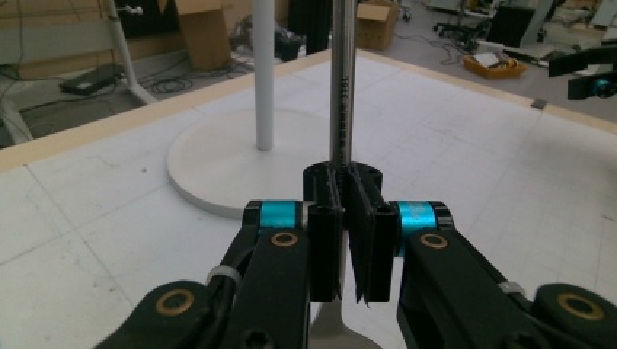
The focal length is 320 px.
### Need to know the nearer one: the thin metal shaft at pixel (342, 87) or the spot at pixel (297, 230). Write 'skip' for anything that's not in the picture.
The spot at pixel (297, 230)

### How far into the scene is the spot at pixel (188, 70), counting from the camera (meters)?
2.276 metres

